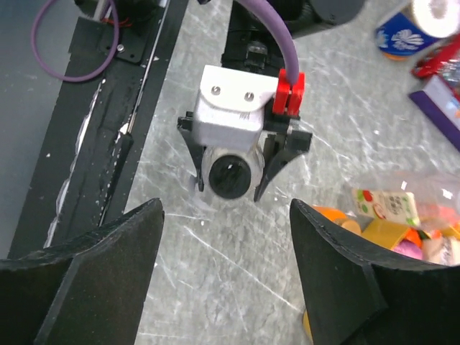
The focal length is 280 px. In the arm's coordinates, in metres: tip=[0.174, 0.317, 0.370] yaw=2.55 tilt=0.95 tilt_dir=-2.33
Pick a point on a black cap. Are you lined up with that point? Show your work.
Black cap: pixel (230, 172)
Going straight down, the gripper lands at: (189, 193)
Offset right in the image ~ 0.011 m
Offset up in the image ~ 0.019 m
Image right, in the arm's axes = (cos(yaw), sin(yaw)) = (cos(2.55), sin(2.55)) = (-0.830, 0.558)
Image up, in the arm's axes = (-sin(yaw), cos(yaw)) = (-0.558, -0.830)
Move = offset right * image right + offset up * image up = 0.011 * (-0.830, 0.558) + 0.019 * (-0.558, -0.830) = (-0.020, -0.010) m
Goal = tip + move = (0.174, 0.317) + (-0.020, -0.010) = (0.154, 0.307) m
Length of the move = sqrt((-0.020)**2 + (-0.010)**2) = 0.022 m
Lined up (within 0.02 m)? 0.022 >= 0.02, so no
